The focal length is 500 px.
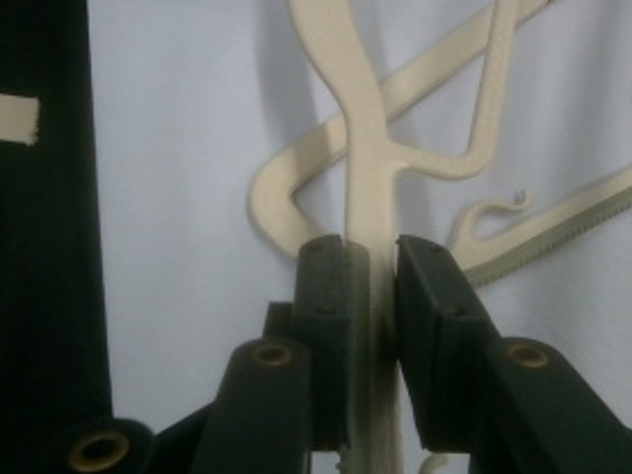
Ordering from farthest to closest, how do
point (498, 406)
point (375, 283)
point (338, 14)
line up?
1. point (338, 14)
2. point (375, 283)
3. point (498, 406)

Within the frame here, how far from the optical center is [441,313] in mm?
74

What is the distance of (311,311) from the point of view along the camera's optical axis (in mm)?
76

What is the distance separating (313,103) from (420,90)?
0.037 m

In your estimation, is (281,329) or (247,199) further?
(247,199)

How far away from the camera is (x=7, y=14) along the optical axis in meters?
0.250

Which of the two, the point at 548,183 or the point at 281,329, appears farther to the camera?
the point at 548,183

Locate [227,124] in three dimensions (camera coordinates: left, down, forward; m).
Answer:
(0.029, -0.037, 0.163)

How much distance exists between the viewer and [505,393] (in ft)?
0.203

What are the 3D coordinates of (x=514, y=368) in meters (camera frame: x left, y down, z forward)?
(-0.027, 0.018, 0.066)

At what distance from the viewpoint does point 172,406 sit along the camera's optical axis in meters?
0.140

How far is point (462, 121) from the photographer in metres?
0.167

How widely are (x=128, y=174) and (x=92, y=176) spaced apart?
0.011 metres

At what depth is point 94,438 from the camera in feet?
0.191

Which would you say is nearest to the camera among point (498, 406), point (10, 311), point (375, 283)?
point (498, 406)

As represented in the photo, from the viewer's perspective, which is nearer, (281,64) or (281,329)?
(281,329)

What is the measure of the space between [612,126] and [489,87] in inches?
1.78

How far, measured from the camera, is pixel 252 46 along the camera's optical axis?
6.75 inches

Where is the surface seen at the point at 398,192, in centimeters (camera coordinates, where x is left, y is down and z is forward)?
(-2.6, -1.4, 15.9)

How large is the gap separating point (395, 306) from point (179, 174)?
9.1 cm

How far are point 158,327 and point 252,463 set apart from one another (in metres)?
0.102

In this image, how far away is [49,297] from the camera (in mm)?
223

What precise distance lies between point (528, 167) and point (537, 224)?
2.1 centimetres
